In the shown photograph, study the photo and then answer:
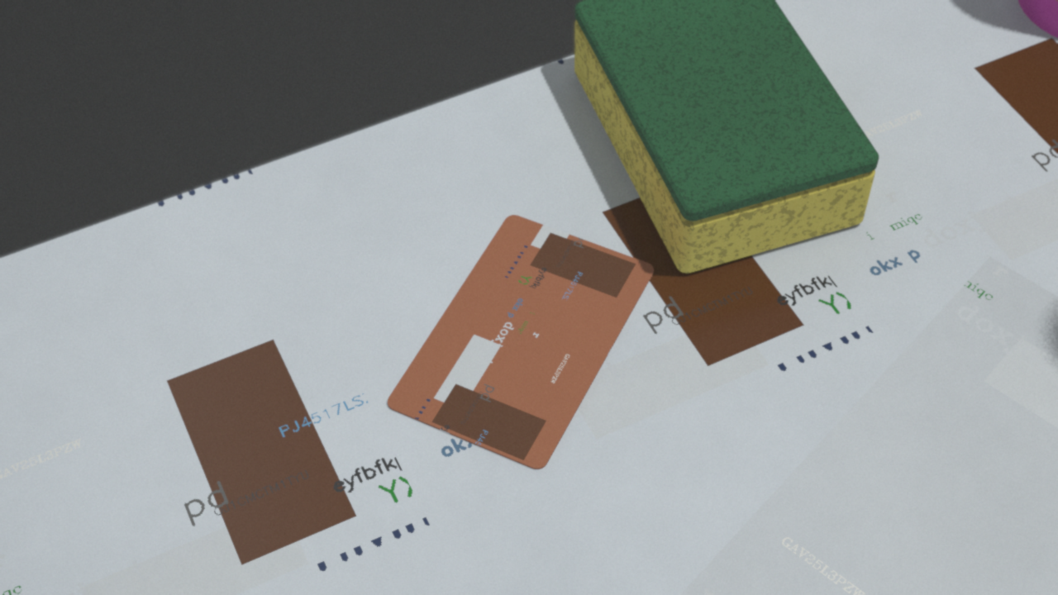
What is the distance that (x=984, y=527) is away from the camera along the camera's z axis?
0.419 metres

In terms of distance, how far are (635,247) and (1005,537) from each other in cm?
14.8

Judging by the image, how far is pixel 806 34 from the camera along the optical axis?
0.545m

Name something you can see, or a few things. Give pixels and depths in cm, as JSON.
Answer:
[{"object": "card", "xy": [522, 340], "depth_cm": 46.1}]

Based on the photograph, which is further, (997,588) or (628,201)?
(628,201)

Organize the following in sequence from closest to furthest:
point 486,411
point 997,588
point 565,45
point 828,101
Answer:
point 997,588 → point 486,411 → point 828,101 → point 565,45

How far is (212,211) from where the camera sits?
0.497m

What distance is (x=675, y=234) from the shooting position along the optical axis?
0.467 m

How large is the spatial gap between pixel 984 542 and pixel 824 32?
21.4 centimetres

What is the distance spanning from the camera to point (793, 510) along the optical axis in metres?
0.423

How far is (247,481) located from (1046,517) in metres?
0.233

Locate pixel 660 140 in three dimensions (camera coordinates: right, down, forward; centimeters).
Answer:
(4.2, -5.0, 46.8)

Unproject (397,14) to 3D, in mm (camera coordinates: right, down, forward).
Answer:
(-136, -291, 1502)

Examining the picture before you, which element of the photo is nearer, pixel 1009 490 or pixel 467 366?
pixel 1009 490

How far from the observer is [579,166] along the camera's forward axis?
506mm

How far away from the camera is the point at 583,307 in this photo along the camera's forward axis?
0.468 meters

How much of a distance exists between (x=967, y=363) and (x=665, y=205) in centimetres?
10.6

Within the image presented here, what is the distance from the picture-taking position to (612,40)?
19.55 inches
